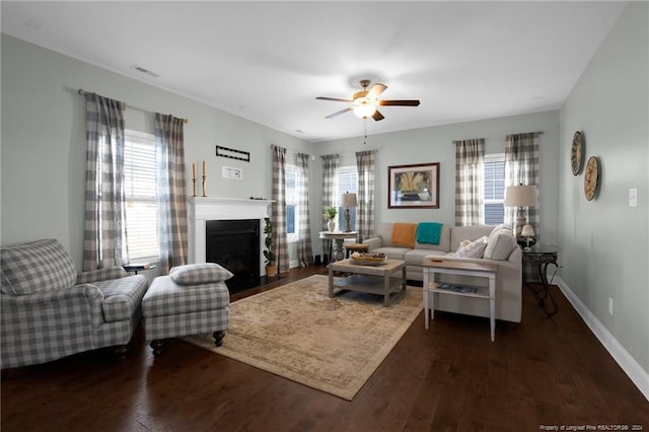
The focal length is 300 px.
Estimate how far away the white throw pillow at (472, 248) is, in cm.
333.6
